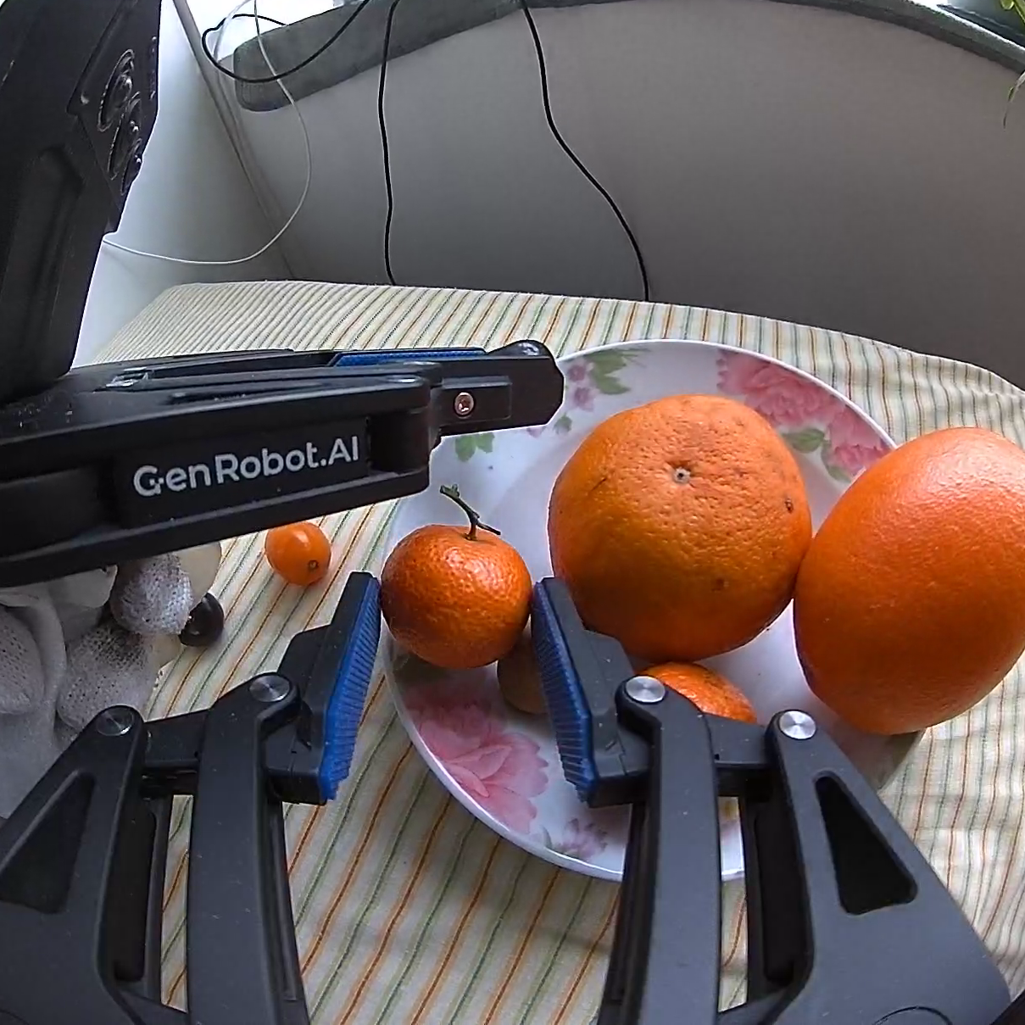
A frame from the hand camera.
Query: Compare the depth of the little brown fruit and the small mandarin located at (699, 681). Which is farther? Reply in plain English.
Result: Comparing the small mandarin located at (699, 681) and the little brown fruit, the more distant object is the little brown fruit.
Query: Compare the depth of the kumquat and the stemmed mandarin located at (456, 593). Which is farther? Reply in plain English.
Result: Comparing the stemmed mandarin located at (456, 593) and the kumquat, the more distant object is the kumquat.
Query: Tell me how wide the stemmed mandarin located at (456, 593) is. Reply in plain English.
Result: The true width of the stemmed mandarin located at (456, 593) is 3.7 cm.
